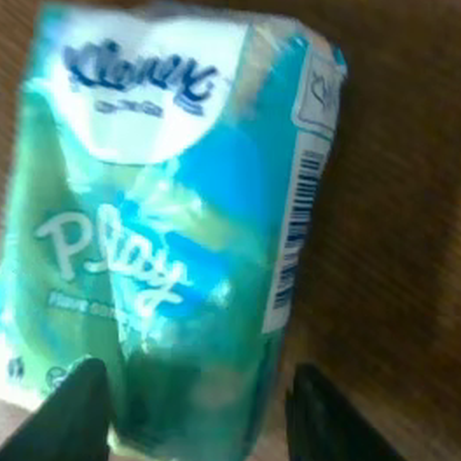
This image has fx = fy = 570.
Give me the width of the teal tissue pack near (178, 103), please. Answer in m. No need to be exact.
0.05 meters

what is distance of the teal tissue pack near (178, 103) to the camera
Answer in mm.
92 millimeters

